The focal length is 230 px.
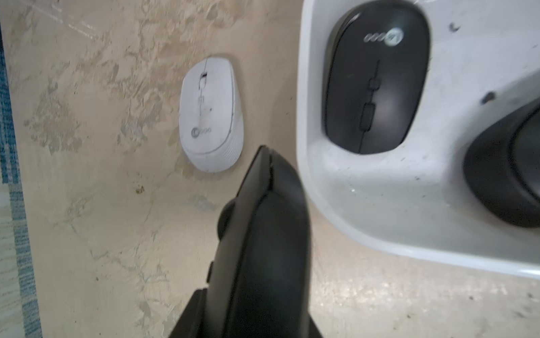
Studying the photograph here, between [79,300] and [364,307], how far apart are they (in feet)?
1.12

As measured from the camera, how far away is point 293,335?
56 mm

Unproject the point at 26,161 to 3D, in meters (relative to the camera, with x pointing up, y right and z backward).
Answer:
(0.011, -0.366, -0.304)

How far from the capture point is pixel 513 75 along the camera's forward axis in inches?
6.11

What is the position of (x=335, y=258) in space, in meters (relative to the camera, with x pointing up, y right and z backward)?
(-0.066, 0.051, -0.185)

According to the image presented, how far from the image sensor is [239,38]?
0.21 m

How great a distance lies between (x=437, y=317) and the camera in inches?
6.62

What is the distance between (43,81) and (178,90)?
0.24 m

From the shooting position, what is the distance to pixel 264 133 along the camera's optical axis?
0.662 feet

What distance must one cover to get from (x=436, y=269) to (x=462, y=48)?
0.14m

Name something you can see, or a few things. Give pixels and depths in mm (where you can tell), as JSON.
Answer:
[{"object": "storage box", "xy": [371, 228]}, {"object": "small white mouse", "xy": [210, 116], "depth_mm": 184}, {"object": "mottled beige table", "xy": [109, 221], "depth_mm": 255}]

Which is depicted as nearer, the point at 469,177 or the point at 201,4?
the point at 469,177

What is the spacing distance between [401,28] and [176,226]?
236 millimetres

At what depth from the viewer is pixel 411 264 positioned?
17.2 cm

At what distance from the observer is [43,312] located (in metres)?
0.29

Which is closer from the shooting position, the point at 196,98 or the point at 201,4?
the point at 196,98

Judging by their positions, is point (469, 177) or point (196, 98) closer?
point (469, 177)

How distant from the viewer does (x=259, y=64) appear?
203 mm
